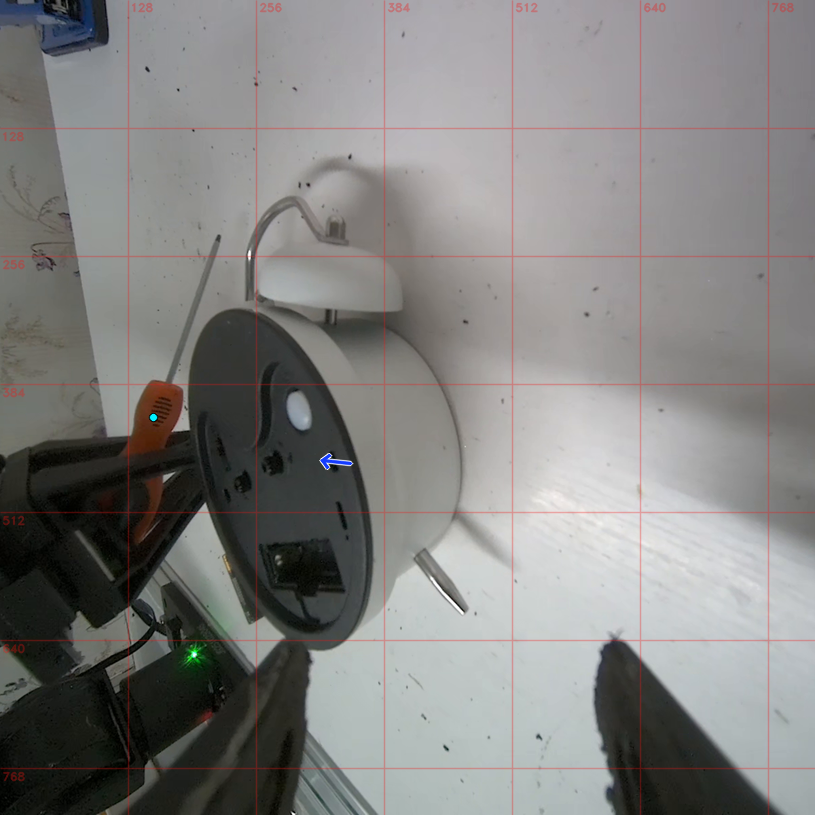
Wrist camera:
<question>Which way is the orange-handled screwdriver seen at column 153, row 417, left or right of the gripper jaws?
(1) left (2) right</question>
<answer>(1) left</answer>
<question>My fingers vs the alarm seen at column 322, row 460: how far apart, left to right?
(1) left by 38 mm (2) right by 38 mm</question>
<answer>(1) left by 38 mm</answer>
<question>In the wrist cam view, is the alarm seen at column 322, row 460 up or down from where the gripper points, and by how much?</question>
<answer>up by 10 mm</answer>
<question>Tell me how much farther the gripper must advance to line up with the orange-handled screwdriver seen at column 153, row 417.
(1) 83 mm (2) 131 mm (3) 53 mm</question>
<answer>(2) 131 mm</answer>
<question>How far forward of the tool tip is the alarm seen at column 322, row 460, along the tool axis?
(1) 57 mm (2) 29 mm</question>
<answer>(1) 57 mm</answer>
